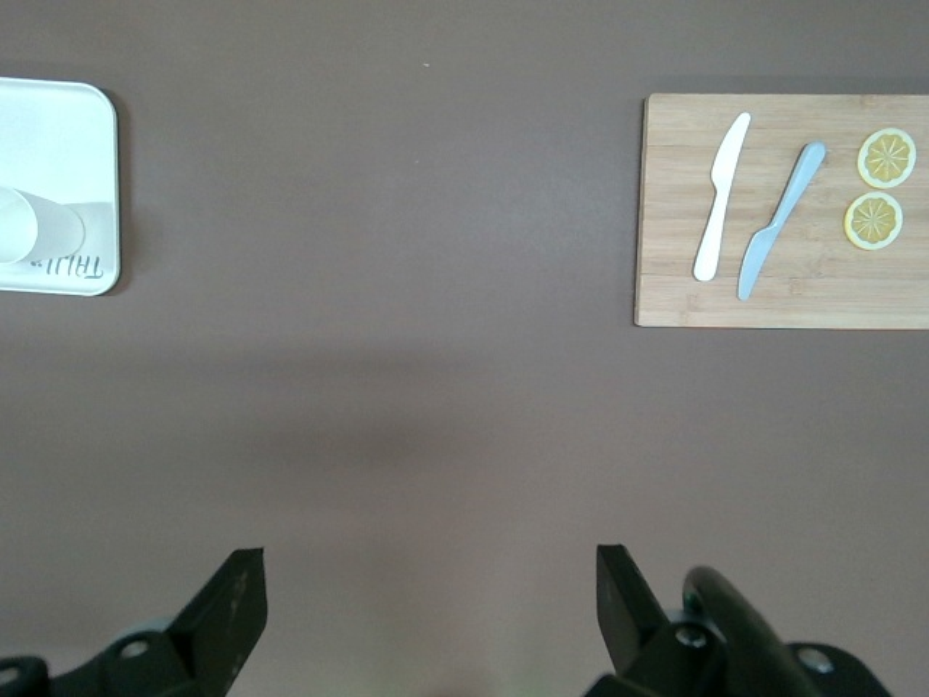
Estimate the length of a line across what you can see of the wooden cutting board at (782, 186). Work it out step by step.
True span ≈ 23.8 cm
Endpoints: (782, 95), (782, 325)
Span in pixels = 325 - 95 = 230 px
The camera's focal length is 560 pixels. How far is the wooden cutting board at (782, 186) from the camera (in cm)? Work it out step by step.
Depth = focal length * true span / span in pixels = 560 * 23.8 / 230 = 57.9 cm
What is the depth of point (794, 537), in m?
0.65
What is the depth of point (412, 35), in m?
0.58
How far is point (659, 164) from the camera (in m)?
0.58
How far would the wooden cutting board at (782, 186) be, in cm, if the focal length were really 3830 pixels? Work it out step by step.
Depth = focal length * true span / span in pixels = 3830 * 23.8 / 230 = 396.3 cm
